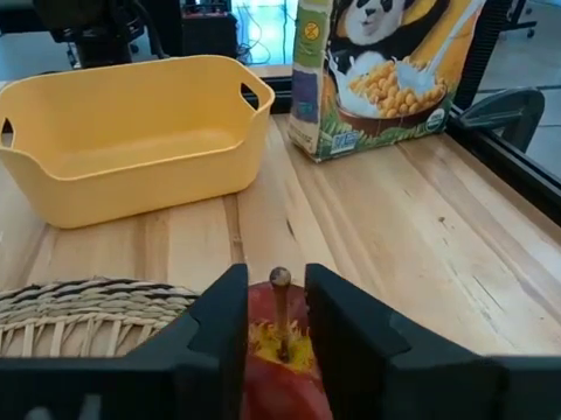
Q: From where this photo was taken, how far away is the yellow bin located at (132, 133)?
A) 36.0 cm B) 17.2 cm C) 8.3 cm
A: A) 36.0 cm
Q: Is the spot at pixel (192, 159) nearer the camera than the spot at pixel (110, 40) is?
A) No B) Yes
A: B) Yes
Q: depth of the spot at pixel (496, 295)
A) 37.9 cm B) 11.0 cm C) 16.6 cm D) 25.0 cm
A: D) 25.0 cm
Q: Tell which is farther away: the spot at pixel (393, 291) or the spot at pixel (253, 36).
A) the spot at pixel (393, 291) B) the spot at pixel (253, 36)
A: B) the spot at pixel (253, 36)
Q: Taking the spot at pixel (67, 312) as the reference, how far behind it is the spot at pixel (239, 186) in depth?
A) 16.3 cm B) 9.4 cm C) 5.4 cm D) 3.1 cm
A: B) 9.4 cm
